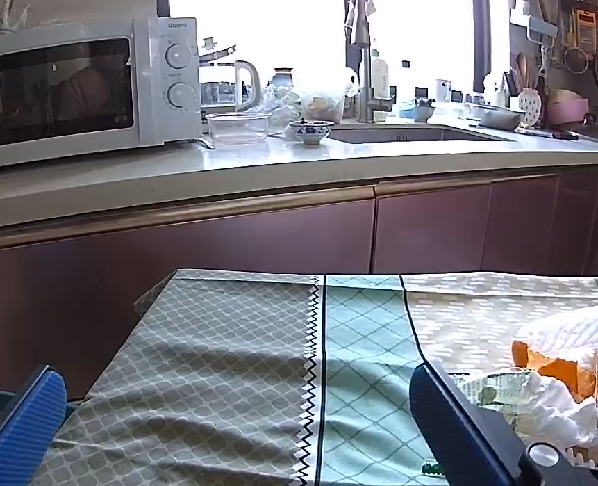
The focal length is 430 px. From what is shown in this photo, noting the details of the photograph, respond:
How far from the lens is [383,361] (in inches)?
13.02

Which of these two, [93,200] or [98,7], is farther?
[98,7]

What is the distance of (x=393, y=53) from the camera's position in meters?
1.32

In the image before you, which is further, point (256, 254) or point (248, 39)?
point (248, 39)

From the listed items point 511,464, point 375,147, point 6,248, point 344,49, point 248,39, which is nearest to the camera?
point 511,464

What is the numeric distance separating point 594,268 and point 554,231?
0.51 m

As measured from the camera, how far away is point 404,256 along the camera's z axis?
0.84m

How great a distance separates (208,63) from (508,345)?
96.6 cm

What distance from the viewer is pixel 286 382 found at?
1.011ft

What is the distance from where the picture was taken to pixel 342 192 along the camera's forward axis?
0.73 metres

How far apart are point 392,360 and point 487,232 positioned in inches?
28.54

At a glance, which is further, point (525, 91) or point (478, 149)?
point (525, 91)

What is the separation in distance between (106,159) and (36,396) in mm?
702

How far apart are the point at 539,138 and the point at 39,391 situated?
1562 mm

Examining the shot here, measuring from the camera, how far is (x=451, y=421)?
0.09m

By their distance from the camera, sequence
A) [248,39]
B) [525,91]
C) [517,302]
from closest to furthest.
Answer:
[517,302] < [248,39] < [525,91]

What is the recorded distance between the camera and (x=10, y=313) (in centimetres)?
53.4

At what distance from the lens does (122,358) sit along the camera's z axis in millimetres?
315

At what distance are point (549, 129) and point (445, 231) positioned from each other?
1241 mm

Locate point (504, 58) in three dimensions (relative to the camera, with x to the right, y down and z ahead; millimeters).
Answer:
(941, -807, 1618)

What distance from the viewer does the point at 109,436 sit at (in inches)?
9.32

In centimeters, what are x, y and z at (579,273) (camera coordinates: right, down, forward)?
(103.9, 10.6, 131.9)

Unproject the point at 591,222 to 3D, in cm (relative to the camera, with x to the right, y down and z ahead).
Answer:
(105.1, -7.5, 126.0)
